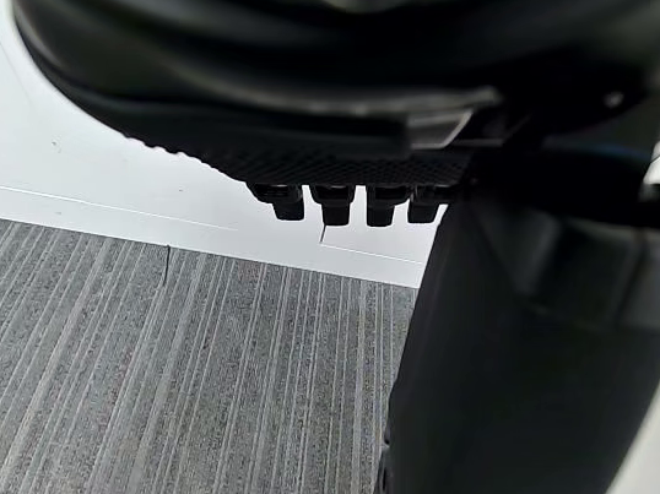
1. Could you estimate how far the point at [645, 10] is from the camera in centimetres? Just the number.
3.8
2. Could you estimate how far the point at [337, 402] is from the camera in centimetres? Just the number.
58.8
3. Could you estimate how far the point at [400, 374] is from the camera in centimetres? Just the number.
7.1
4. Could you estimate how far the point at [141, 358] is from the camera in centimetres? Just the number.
58.2
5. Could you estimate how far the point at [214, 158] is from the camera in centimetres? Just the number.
7.1
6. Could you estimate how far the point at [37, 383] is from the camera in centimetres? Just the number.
53.6
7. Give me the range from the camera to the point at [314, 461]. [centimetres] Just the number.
53.1
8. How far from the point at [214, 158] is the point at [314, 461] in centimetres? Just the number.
57.3
